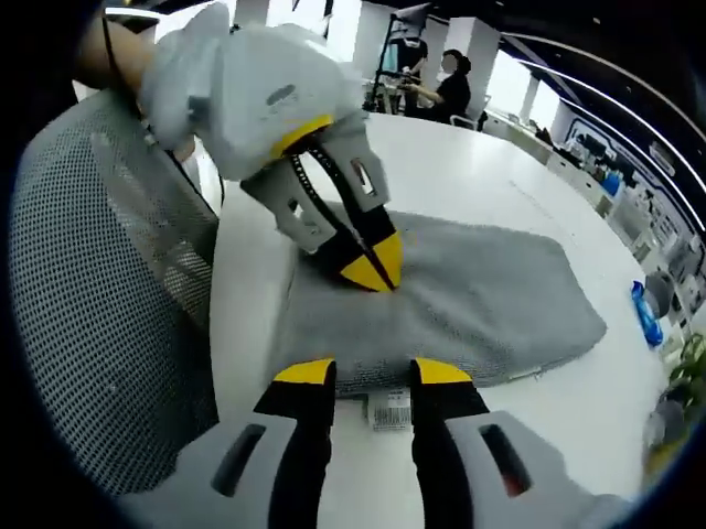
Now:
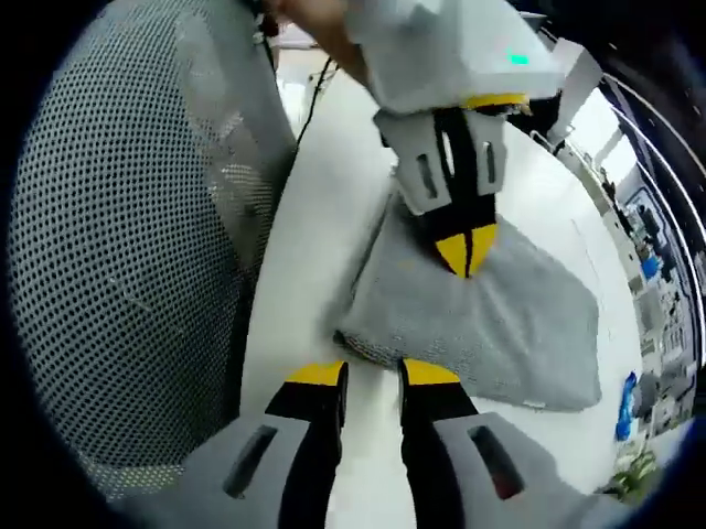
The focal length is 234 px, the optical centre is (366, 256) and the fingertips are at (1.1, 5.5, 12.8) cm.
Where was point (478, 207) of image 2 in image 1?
[370, 223]
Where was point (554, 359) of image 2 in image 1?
[532, 320]
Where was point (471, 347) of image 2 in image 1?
[418, 350]
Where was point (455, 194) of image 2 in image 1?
[340, 221]
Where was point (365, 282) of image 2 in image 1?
[286, 333]
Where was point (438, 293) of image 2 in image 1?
[359, 316]
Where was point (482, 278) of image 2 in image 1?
[410, 282]
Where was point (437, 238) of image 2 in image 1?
[340, 268]
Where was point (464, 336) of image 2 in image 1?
[407, 343]
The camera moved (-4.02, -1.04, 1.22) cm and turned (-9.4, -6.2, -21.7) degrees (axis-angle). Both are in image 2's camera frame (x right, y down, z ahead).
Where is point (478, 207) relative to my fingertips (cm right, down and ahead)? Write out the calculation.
Same point in image 1: (370, 223)
Lens distortion: too large to triangulate
Estimated depth ≈ 13.9 cm
Right of the camera ≈ 7.4 cm
Down from the camera ≈ -3.2 cm
Offset = (right, down, depth) - fingertips = (7.4, -3.2, 13.9) - (1.1, 5.5, 12.8) = (6.3, -8.7, 1.1) cm
Between the fingers? no
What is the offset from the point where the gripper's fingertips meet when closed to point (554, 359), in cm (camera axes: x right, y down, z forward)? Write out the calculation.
Same point in image 1: (532, 320)
Lens distortion: too large to triangulate
Estimated depth ≈ 15.1 cm
Right of the camera ≈ 17.9 cm
Down from the camera ≈ 9.8 cm
Offset = (right, down, depth) - fingertips = (17.9, 9.8, 15.1) - (1.1, 5.5, 12.8) = (16.8, 4.3, 2.3) cm
Between the fingers? no
